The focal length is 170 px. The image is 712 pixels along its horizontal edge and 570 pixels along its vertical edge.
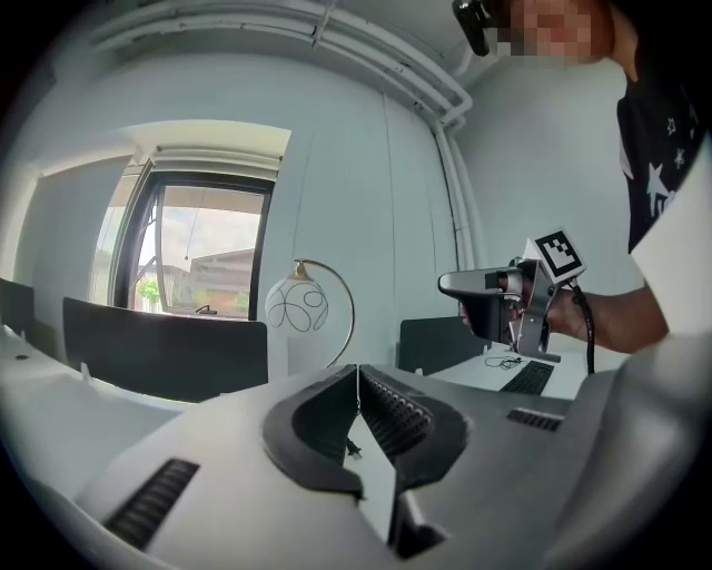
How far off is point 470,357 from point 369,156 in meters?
1.18

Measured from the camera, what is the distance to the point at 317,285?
0.34 m

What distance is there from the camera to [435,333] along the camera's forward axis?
63.7 centimetres

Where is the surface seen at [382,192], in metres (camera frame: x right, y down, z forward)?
(0.126, -0.445, 0.747)

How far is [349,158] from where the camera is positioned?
0.68 meters

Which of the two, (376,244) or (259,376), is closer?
(259,376)

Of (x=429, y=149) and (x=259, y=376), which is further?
(x=429, y=149)

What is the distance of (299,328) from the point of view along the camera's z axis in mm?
293

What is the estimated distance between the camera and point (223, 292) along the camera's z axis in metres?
0.63

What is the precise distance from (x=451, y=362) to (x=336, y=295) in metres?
0.61

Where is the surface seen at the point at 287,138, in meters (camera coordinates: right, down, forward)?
(-0.296, -0.629, 0.559)

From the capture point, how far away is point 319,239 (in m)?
0.58

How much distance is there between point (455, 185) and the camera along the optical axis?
3.308ft

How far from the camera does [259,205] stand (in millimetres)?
734

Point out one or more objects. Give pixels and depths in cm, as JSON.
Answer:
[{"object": "lamp", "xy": [295, 305], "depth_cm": 28.7}]

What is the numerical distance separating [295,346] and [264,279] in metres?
0.23

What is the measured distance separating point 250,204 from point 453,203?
49.76 inches

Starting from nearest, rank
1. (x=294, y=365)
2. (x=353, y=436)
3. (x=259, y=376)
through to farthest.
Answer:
(x=353, y=436) < (x=259, y=376) < (x=294, y=365)
